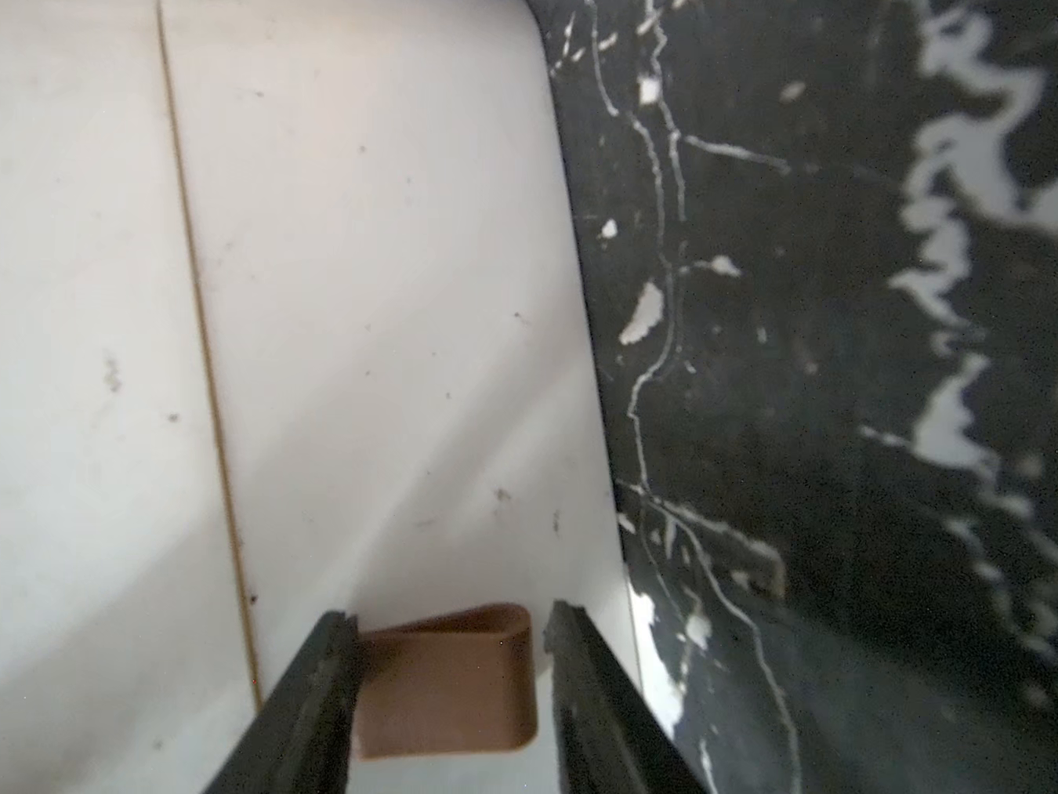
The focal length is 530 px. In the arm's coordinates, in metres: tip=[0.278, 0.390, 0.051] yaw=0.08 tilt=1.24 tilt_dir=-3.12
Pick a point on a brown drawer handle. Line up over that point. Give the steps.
Brown drawer handle: at (448, 681)
Spot straight below the gripper: (458, 635)
Offset right in the image ~ 0.007 m
Offset up in the image ~ 0.000 m
Image right, in the arm's axes = (cos(yaw), sin(yaw)) = (cos(0.08), sin(0.08)) = (0.997, 0.080)
Image up, in the arm's axes = (-sin(yaw), cos(yaw)) = (-0.080, 0.997)
Move = offset right * image right + offset up * image up = 0.007 * (0.997, 0.080) + 0.000 * (-0.080, 0.997) = (0.007, 0.001) m
Goal = tip + move = (0.278, 0.390) + (0.007, 0.001) = (0.285, 0.391) m
Distance to move = sqrt(0.007**2 + 0.001**2) = 0.007 m
Lined up before moving (within 0.02 m)? 0.007 < 0.02, so yes
